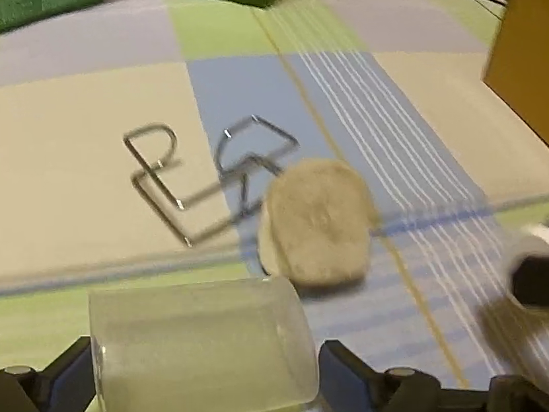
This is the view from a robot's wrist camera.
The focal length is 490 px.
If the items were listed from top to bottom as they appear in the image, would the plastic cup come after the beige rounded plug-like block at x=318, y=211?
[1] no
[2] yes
2

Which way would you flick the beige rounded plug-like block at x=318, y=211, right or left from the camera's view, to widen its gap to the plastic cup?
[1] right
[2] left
1

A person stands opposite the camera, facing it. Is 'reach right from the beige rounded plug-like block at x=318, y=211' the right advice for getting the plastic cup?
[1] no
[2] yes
2

